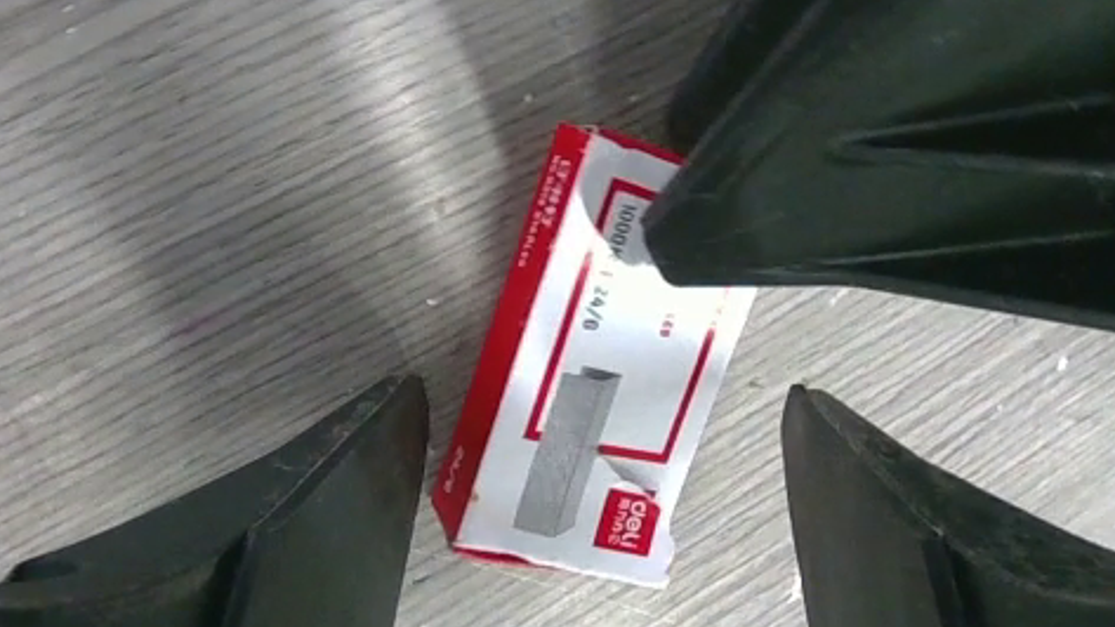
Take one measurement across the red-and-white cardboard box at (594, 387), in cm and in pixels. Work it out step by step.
True size ≈ 6.8 cm
Edge pixels: (540, 565), (666, 155)
Apparent size = √((666 - 540)² + (565 - 155)²) = 429 px
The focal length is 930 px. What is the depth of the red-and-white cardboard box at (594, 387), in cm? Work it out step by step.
Distance = focal length × true size / apparent size = 930 × 6.8 / 429 = 14.7 cm
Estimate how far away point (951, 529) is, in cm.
8.6
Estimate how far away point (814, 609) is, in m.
0.125
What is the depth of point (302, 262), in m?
0.139
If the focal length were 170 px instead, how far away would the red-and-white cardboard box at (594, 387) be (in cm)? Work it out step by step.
Distance = focal length × true size / apparent size = 170 × 6.8 / 429 = 2.7 cm
